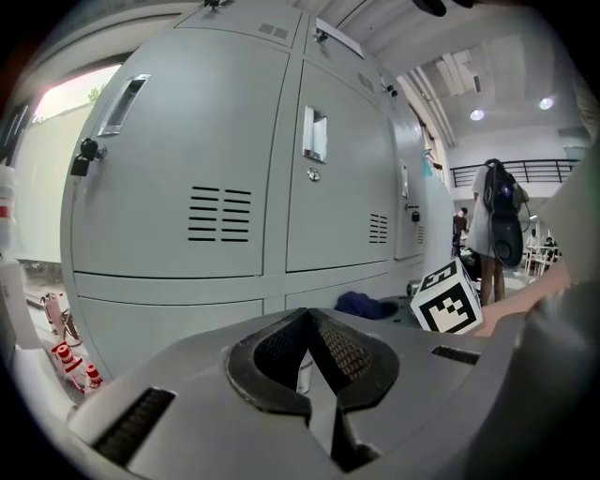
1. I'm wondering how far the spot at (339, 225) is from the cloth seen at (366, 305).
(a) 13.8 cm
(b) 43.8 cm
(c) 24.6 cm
(a) 13.8 cm
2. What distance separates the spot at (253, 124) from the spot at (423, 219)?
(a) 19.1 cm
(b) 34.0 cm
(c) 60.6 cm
(c) 60.6 cm
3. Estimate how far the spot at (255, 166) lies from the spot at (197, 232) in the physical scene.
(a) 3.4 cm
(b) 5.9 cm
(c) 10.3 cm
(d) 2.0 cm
(c) 10.3 cm
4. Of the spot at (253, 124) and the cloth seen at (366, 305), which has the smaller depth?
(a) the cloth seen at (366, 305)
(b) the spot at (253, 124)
(b) the spot at (253, 124)
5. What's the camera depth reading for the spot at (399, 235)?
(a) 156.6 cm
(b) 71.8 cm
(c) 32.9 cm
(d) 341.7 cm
(c) 32.9 cm
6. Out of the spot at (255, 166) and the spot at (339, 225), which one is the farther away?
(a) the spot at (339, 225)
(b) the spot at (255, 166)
(a) the spot at (339, 225)
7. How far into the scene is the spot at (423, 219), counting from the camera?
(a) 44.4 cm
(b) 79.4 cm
(a) 44.4 cm
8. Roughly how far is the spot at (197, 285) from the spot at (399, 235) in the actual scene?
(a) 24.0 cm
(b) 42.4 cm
(b) 42.4 cm
